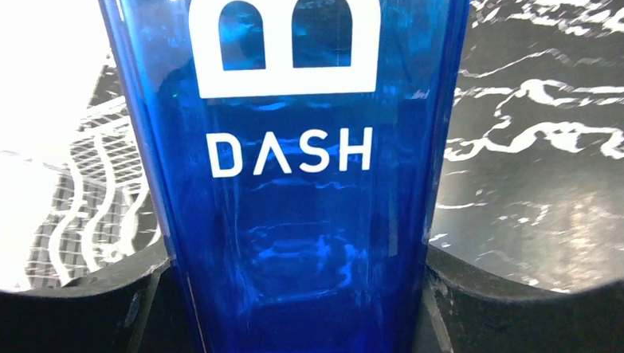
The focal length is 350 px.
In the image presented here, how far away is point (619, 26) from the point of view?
0.903ft

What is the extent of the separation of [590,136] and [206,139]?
300 mm

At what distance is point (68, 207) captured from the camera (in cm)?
47.3

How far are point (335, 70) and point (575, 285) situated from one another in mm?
262

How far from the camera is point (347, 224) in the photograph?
7.4 cm

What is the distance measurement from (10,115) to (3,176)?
3.46 inches

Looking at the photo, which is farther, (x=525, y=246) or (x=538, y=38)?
(x=538, y=38)

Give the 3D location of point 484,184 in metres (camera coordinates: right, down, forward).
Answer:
(0.137, 0.006, 0.276)

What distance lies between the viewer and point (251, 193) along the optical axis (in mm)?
69

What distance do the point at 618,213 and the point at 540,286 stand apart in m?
0.072

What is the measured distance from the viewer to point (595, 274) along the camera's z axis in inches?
9.10

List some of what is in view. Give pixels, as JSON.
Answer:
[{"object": "blue glass", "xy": [291, 224]}]

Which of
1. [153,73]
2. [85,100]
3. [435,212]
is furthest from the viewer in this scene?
[85,100]

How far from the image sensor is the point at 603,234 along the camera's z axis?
0.776 feet

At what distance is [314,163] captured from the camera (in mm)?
67

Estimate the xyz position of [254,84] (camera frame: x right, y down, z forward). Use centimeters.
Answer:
(-1.0, -1.6, 6.0)

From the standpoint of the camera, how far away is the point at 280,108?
0.062 metres

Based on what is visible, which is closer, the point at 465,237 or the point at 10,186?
the point at 465,237
